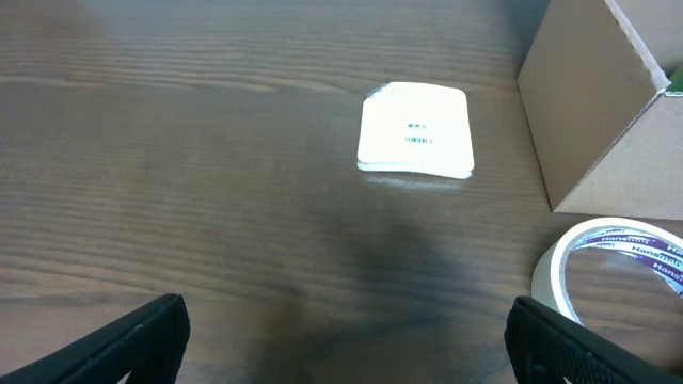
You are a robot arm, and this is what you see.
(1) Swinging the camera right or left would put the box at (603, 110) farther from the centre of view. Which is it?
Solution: left
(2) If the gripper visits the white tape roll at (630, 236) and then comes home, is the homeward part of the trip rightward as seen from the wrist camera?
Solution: no
